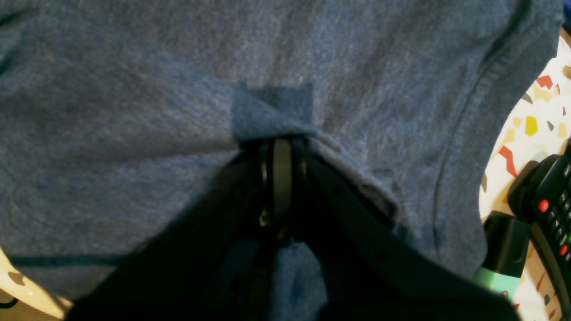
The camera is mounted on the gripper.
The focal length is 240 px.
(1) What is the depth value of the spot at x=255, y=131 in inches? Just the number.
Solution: 3.9
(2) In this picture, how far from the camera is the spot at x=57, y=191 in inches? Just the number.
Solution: 3.8
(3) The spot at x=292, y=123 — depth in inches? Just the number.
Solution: 4.1
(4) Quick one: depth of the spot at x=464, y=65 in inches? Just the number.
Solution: 5.4
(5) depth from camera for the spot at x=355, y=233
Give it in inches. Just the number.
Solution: 2.4
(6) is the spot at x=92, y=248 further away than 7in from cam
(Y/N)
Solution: N
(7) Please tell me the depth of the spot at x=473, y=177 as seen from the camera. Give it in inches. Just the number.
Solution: 5.8
